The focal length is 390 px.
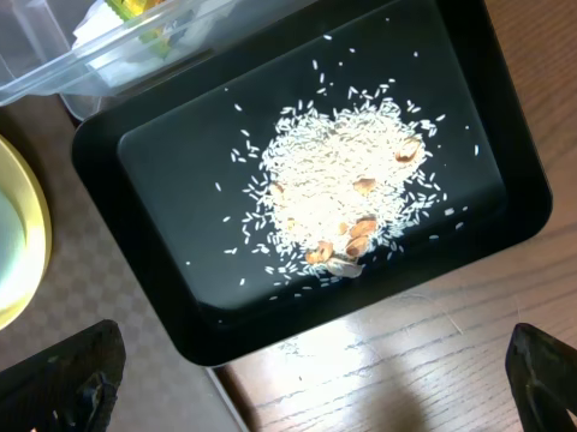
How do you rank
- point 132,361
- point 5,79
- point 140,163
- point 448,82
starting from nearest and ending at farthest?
1. point 5,79
2. point 448,82
3. point 140,163
4. point 132,361

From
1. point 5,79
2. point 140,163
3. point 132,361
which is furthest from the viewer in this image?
point 132,361

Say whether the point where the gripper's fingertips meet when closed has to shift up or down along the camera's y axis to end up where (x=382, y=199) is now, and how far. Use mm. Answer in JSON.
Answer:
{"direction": "up", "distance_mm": 46}

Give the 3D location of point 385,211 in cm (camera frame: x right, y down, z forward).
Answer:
(7.1, -0.3, 28.2)

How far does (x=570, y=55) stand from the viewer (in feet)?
0.833

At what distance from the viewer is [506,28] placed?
0.833 feet

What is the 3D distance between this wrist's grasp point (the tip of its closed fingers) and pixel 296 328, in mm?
187

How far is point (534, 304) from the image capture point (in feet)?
0.954

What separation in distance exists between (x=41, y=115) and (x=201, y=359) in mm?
211

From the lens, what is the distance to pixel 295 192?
11.12 inches

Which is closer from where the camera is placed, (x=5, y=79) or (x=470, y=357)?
(x=5, y=79)

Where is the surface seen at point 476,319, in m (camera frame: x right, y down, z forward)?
(0.148, 0.082, 0.297)

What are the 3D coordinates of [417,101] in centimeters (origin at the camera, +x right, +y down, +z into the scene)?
(9.0, -8.0, 26.6)

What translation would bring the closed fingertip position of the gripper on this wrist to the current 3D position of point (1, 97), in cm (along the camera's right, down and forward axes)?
(-14.2, -9.1, 9.8)

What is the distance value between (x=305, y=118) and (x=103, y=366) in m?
0.215

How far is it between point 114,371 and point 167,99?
21.2 centimetres

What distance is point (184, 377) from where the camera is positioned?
1.067ft

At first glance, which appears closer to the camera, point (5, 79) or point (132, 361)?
point (5, 79)

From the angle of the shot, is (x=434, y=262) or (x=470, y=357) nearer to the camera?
(x=434, y=262)

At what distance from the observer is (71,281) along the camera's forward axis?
0.316 m

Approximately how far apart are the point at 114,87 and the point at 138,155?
4.9 cm

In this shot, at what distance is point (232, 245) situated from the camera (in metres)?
0.298

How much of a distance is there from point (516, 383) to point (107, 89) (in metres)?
0.282

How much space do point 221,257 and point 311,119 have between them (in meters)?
0.123

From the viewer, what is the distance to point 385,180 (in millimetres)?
277

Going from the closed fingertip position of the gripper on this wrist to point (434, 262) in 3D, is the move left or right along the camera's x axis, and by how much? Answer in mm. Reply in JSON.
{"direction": "right", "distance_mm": 99}

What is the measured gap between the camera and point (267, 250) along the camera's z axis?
29.7cm
